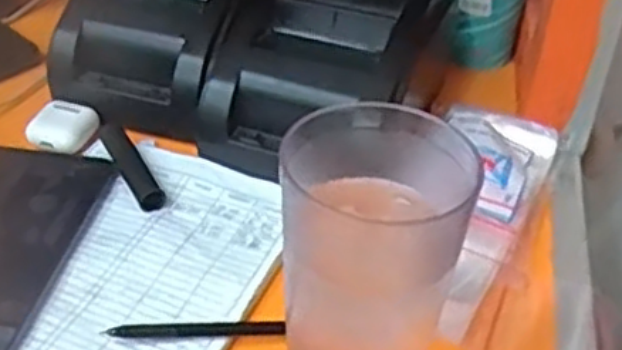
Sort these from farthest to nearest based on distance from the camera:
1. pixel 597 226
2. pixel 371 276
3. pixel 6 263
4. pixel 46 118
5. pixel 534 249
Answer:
pixel 597 226, pixel 46 118, pixel 534 249, pixel 6 263, pixel 371 276

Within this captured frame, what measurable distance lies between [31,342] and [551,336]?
28.0 centimetres

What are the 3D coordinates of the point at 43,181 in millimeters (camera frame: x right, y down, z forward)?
(-176, 5, 564)

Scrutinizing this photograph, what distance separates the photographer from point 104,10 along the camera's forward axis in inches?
24.91

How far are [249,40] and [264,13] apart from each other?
2.5 centimetres

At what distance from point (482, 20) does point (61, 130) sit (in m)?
0.330

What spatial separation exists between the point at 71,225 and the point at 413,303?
23.6cm

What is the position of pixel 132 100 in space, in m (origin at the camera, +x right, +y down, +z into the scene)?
(-0.126, -0.053, 0.612)

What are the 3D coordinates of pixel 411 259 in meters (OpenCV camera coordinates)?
(0.040, 0.034, 0.377)

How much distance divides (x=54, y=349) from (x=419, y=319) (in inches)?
7.62

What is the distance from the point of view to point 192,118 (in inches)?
23.50

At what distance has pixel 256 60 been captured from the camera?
22.99 inches

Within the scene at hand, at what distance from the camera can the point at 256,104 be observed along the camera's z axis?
0.571 meters

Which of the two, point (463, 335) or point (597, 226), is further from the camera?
point (597, 226)

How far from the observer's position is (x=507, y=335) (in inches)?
19.86

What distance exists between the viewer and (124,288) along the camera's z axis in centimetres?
50.0

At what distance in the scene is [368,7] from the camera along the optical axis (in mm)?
597

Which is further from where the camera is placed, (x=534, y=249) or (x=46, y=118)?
(x=46, y=118)

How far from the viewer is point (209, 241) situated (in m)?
0.537

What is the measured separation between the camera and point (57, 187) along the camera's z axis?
562 millimetres

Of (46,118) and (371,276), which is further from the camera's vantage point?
(46,118)

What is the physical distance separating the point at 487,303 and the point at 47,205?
269 mm

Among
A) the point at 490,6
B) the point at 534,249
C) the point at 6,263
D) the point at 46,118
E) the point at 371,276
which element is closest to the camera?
the point at 371,276
